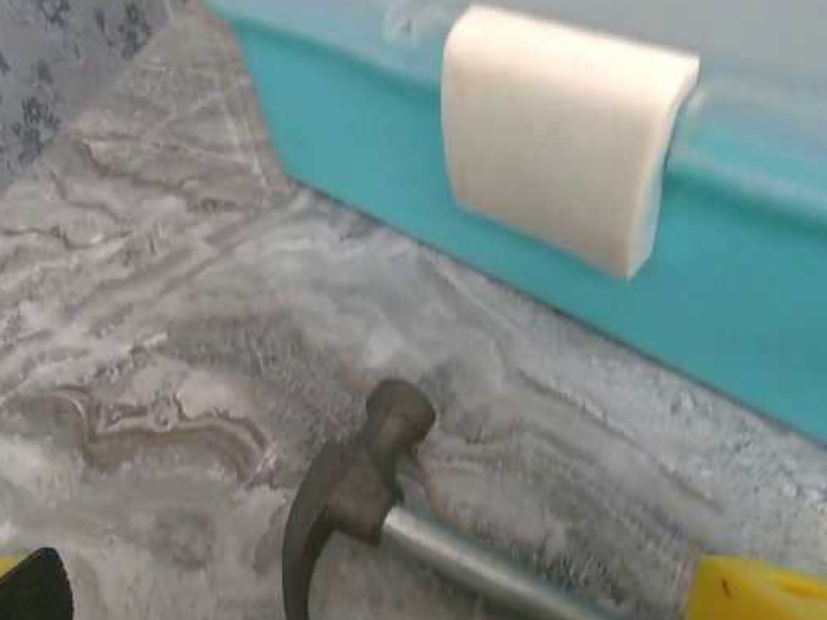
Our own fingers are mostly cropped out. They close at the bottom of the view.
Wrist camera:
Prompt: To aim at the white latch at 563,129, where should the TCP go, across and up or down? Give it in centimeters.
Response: The offset is 3.9 centimeters right and 5.8 centimeters up.

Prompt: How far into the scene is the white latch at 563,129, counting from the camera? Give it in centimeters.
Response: I'd estimate 12.7 centimeters.

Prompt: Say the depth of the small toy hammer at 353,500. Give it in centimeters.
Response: It's 14.1 centimeters away.

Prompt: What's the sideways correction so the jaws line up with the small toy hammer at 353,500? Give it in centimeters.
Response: Just about 0.3 centimeters left.

